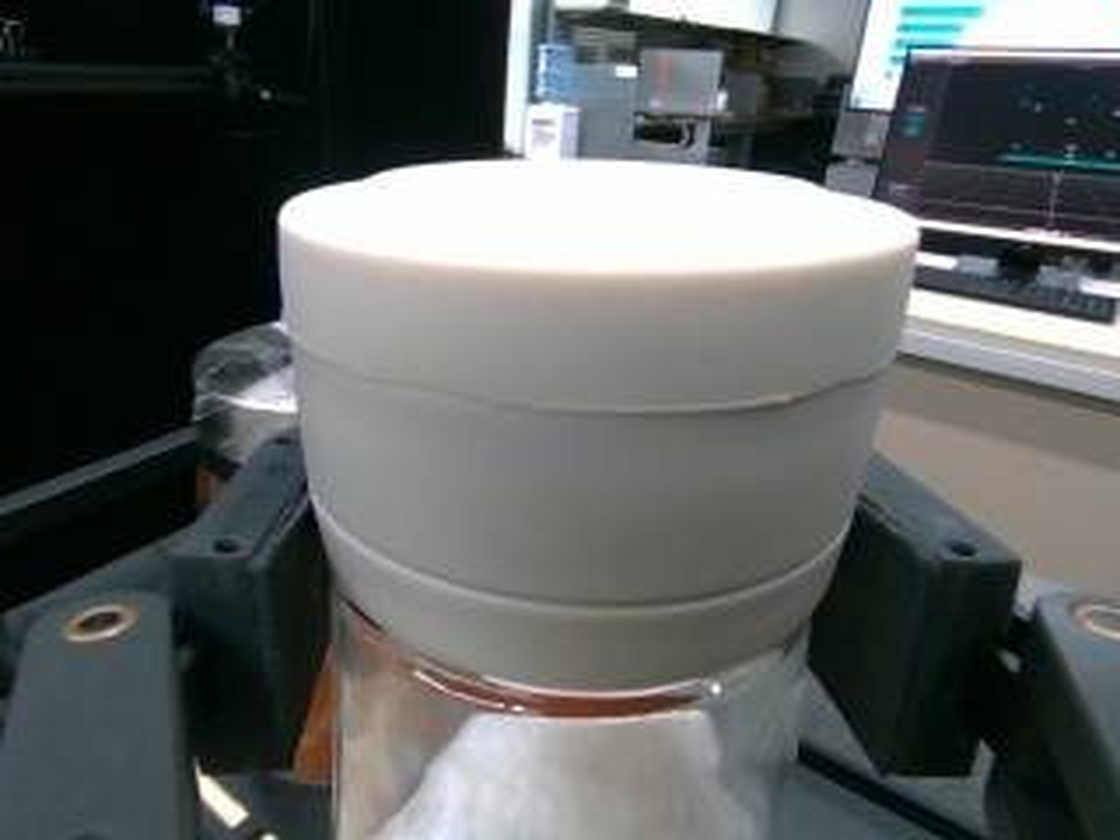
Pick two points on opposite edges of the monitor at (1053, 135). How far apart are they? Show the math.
Real size ≈ 39.0 cm
Edges: (1053, 50), (1053, 257)
Apparent size = 257 - 50 = 207 px
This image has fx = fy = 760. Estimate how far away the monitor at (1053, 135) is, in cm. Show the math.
Depth = focal length · real size / apparent size = 760 · 39.0 / 207 = 143.2 cm
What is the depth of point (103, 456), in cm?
138.4
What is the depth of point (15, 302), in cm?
118.1
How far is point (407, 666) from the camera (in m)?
0.071
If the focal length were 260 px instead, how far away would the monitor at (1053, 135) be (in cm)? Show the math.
Depth = focal length · real size / apparent size = 260 · 39.0 / 207 = 49.0 cm
